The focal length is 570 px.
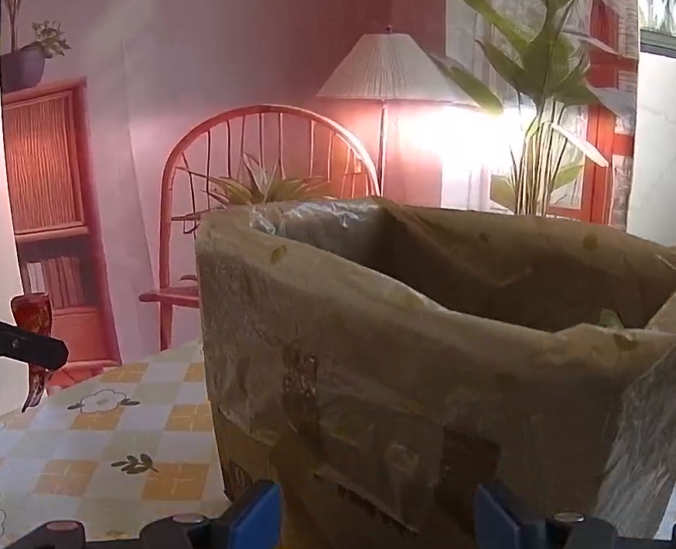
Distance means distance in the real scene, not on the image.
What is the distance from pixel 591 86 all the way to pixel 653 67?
0.466 m

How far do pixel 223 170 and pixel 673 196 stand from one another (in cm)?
113.7

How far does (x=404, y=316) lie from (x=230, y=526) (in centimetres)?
15.4

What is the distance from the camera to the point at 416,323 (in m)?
0.230

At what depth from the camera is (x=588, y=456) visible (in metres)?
0.190

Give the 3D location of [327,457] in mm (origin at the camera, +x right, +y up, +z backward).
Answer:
(-6, -100, -305)

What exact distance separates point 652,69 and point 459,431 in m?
1.412

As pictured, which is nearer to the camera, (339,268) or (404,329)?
(404,329)

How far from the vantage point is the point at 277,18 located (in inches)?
37.18

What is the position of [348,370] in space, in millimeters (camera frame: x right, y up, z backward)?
(5, -46, -275)

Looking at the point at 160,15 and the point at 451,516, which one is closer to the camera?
the point at 451,516

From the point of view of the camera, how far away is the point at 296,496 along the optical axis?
34.4 centimetres

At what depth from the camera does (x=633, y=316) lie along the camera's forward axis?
34.8 centimetres

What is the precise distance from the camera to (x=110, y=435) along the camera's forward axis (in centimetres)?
53.7

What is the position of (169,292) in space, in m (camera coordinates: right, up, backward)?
(-0.330, -0.030, -1.095)

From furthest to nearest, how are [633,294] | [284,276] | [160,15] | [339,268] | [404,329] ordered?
[160,15], [633,294], [284,276], [339,268], [404,329]

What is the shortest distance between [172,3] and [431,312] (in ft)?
3.057

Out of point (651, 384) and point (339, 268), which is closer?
point (651, 384)

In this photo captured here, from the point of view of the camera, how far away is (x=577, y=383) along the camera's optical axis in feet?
0.609

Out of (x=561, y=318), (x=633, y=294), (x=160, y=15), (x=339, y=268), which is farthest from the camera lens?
(x=160, y=15)

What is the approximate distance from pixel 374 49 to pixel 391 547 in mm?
874

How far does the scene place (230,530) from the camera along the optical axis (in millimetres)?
88

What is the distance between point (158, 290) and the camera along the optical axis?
1.093m
